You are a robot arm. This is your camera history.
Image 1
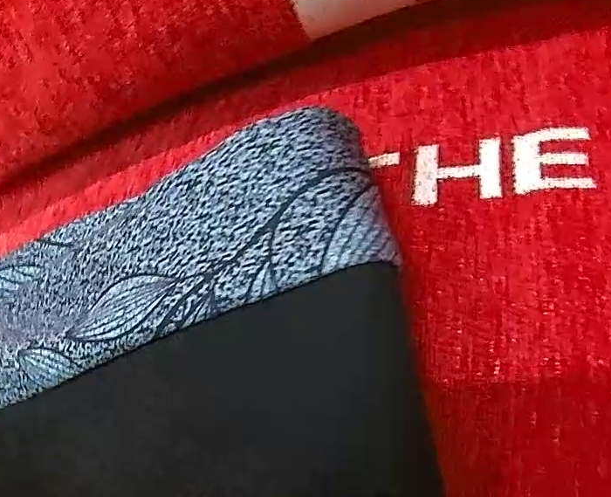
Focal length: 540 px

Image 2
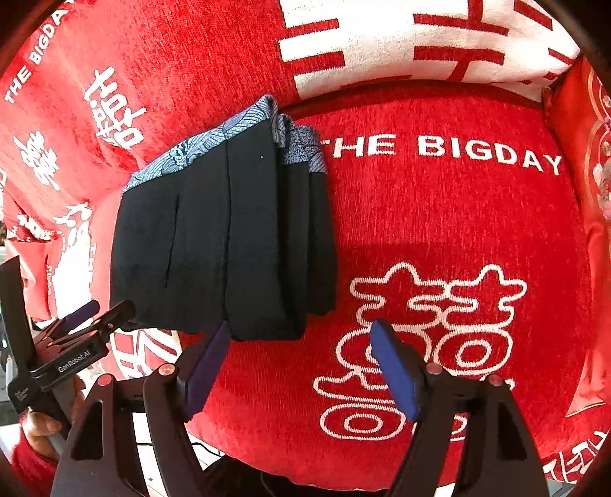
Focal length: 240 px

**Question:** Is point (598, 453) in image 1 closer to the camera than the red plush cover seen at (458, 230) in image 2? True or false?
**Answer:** True

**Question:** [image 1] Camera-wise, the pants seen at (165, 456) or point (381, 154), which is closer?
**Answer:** The pants seen at (165, 456)

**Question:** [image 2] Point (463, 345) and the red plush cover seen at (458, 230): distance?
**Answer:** 0.098 meters

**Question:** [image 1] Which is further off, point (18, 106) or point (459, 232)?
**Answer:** Point (18, 106)

